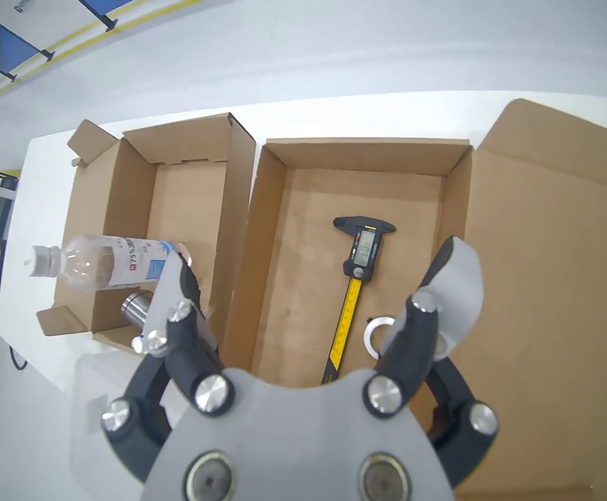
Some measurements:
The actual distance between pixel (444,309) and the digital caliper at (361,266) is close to 0.18 m.
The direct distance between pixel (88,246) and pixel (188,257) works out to 0.13 m.
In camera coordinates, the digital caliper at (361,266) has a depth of 0.26 m.
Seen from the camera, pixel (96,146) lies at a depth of 0.39 m.
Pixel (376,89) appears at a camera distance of 1.12 m.
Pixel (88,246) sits 0.23 m from the camera.
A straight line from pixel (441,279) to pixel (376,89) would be 1.33 m long.
